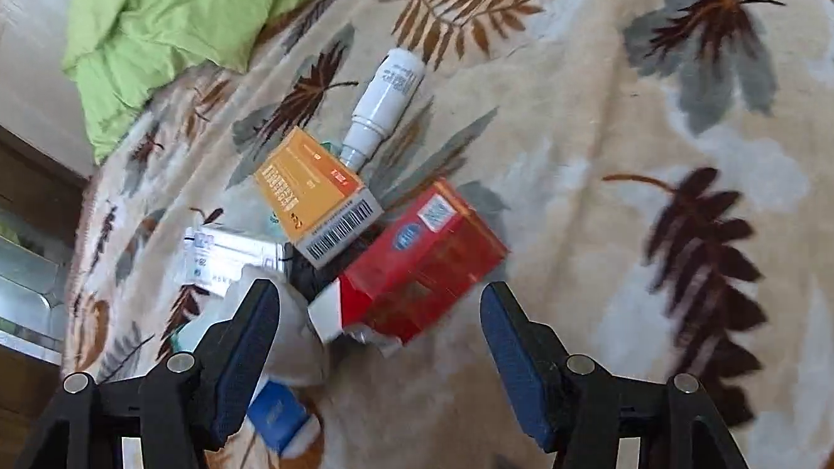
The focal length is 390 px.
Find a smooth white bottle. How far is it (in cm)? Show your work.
Location: (386, 102)
Opposite edges: (360, 98), (398, 119)
Size in pixels = sqrt((398 - 360)^2 + (119 - 98)^2) = 43 px
Real size ≈ 2.9 cm
Depth = focal length * real size / size in pixels = 390 * 2.9 / 43 = 26.3 cm
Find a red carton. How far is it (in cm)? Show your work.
Location: (424, 259)
Opposite edges: (349, 329), (475, 213)
Size in pixels = sqrt((475 - 349)^2 + (329 - 213)^2) = 171 px
Real size ≈ 7.2 cm
Depth = focal length * real size / size in pixels = 390 * 7.2 / 171 = 16.4 cm
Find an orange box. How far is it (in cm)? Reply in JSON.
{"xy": [317, 200], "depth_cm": 19.2}
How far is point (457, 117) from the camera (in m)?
0.241
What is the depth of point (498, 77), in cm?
23.7
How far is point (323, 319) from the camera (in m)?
0.162
